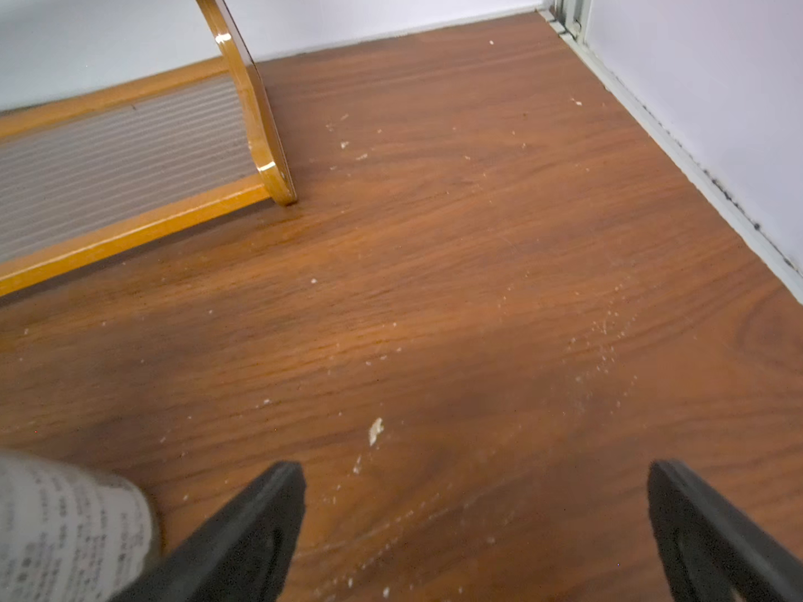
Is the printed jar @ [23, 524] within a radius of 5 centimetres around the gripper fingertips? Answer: no
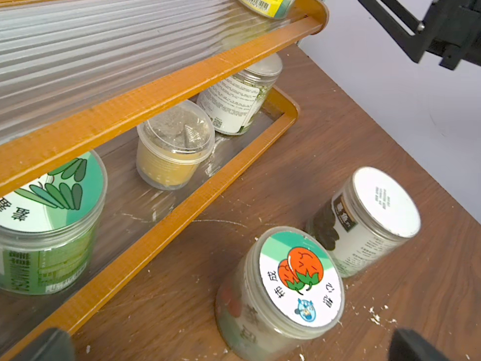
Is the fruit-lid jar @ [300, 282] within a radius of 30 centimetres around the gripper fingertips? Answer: yes
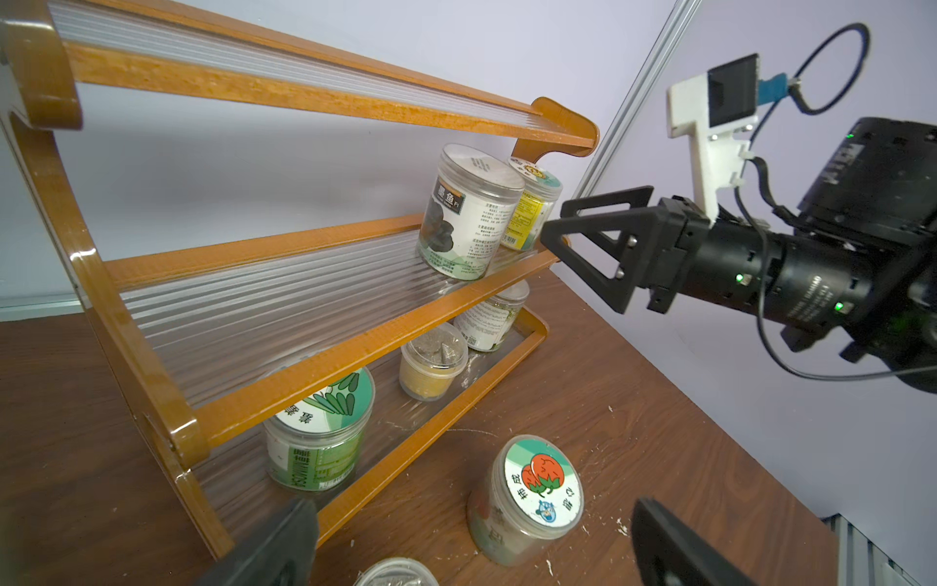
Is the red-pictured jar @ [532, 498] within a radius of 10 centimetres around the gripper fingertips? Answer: no
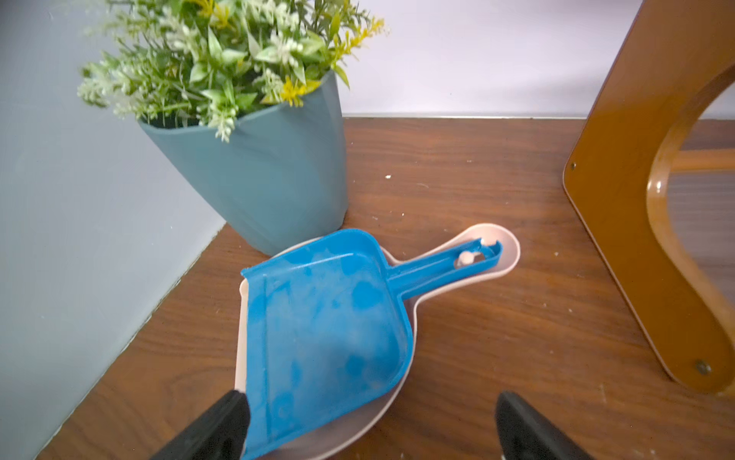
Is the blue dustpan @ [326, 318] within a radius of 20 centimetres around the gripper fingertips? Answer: yes
